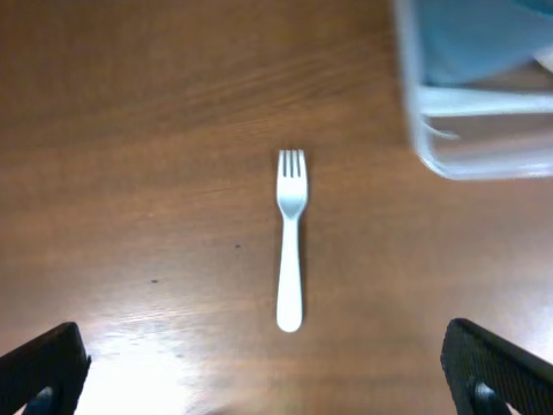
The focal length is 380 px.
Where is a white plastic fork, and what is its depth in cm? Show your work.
Position in the image: (292, 161)
Edge pixels: (292, 150), (292, 331)
Apparent size = 331 − 150 = 181 px
Physical size ≈ 16.0 cm
Distance from the camera = focal length × physical size / apparent size = 380 × 16.0 / 181 = 33.6 cm
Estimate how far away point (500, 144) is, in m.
0.28
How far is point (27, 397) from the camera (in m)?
0.07
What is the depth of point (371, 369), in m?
0.33
